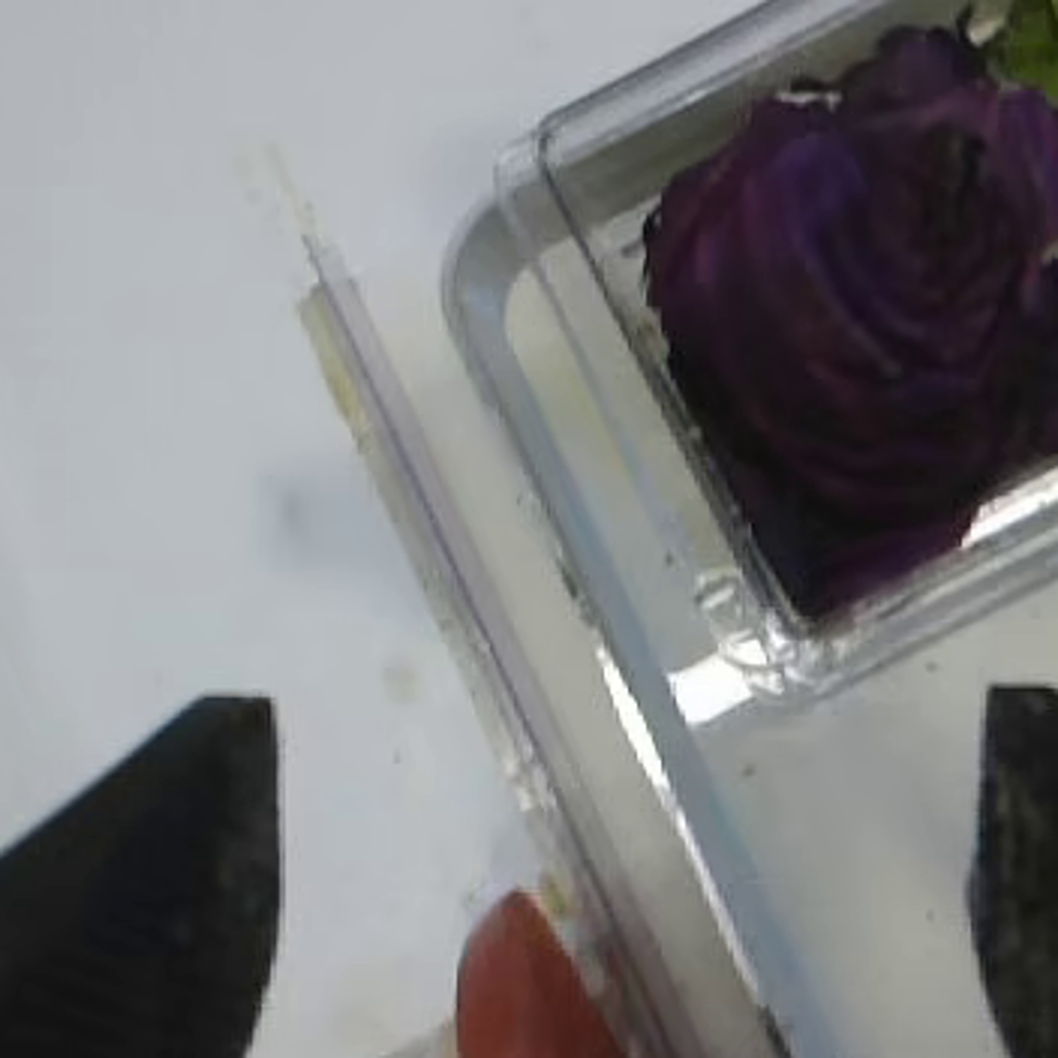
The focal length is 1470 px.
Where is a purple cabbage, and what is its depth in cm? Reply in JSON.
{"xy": [876, 296], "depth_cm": 32.7}
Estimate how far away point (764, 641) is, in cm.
34.8
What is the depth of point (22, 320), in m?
0.41
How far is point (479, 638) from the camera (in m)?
0.36
